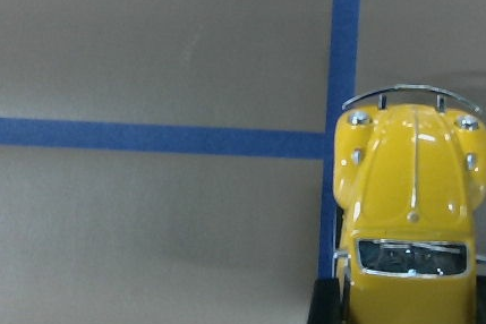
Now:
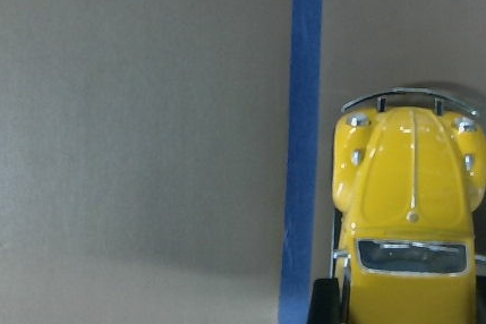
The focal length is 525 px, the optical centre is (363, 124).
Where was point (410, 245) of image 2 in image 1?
moved
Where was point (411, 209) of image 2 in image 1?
moved
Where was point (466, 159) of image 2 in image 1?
moved
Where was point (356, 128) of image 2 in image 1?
moved
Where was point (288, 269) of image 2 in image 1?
out of view
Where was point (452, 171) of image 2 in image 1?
moved
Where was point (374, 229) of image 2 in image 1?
moved
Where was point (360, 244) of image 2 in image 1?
moved
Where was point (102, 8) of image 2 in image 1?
[149, 231]
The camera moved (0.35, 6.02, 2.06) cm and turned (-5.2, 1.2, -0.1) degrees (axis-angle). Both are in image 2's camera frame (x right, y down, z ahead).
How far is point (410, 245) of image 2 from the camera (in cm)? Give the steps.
Match in image 1: it moved, so can't triangulate
Estimated depth ≈ 14.0 cm
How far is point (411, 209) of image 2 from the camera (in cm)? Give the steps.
Match in image 1: it moved, so can't triangulate
Estimated depth ≈ 14.4 cm
